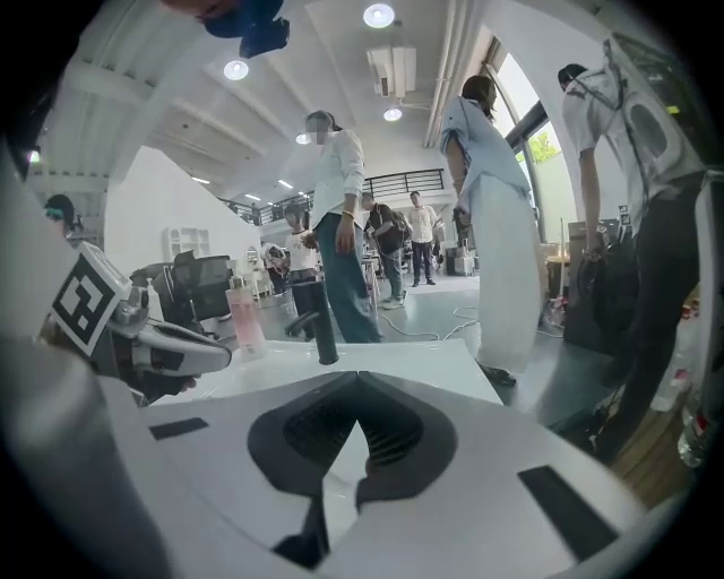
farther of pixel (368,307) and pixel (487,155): Pixel (368,307).
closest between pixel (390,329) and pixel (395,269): Pixel (390,329).
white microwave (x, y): Not in the image.
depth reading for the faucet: 344 millimeters.
